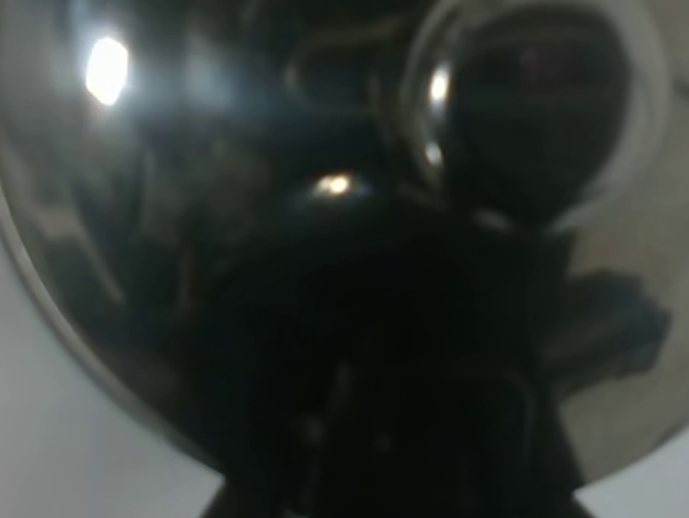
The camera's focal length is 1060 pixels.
Q: the depth at pixel [190, 472]? Answer in a sentence.
A: Measured from the camera, pixel [190, 472] is 28.1 cm away.
Q: Could you estimate how far pixel [117, 472] is from the camera? Answer in a sentence.
A: Seen from the camera, pixel [117, 472] lies at a depth of 26.7 cm.
Q: How much distance lies between pixel [62, 382] and pixel [32, 428], point to point? Answer in a sentence.
A: The Euclidean distance from pixel [62, 382] to pixel [32, 428] measures 1.4 cm.
Q: How much distance separates the camera from pixel [172, 488]? Answer in a sentence.
A: Pixel [172, 488] lies at roughly 28.1 cm from the camera.
Q: depth from camera for pixel [32, 428]
Answer in a sentence.
A: The scene depth at pixel [32, 428] is 24.5 cm.
